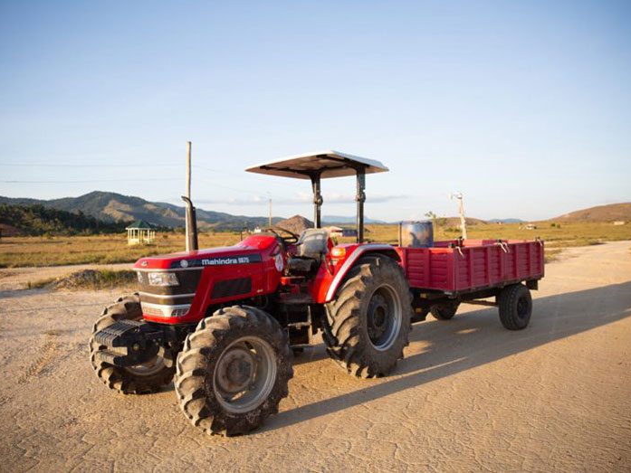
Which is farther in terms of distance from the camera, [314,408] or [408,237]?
[408,237]

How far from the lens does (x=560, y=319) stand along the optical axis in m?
8.30

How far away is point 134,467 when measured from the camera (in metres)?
3.26

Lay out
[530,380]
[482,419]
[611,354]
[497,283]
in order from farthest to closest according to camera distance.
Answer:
[497,283], [611,354], [530,380], [482,419]

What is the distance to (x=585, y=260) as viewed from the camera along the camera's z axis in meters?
20.0

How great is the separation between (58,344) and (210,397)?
14.7 feet

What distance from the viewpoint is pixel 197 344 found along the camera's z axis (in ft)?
12.0

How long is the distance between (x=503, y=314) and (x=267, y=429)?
505 cm

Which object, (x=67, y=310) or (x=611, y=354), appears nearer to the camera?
(x=611, y=354)

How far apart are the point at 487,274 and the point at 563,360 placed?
1740 millimetres

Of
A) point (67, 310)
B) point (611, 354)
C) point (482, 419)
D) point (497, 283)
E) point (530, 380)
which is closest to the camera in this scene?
point (482, 419)

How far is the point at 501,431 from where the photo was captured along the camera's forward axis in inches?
150

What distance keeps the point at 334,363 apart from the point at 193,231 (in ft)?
8.19

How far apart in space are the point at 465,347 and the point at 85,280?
37.1 feet

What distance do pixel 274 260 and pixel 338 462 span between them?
2216mm

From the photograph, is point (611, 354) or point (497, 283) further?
point (497, 283)

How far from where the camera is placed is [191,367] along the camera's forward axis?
11.8ft

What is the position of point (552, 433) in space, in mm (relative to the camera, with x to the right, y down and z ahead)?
(1960, 1634, 3777)

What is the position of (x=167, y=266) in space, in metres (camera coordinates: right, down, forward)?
(-1.35, 0.27, 4.05)

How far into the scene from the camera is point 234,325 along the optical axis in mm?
3793

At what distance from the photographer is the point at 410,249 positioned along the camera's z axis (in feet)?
23.0

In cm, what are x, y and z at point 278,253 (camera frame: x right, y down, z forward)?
(-42, 19, 502)

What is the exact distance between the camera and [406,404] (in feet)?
14.5
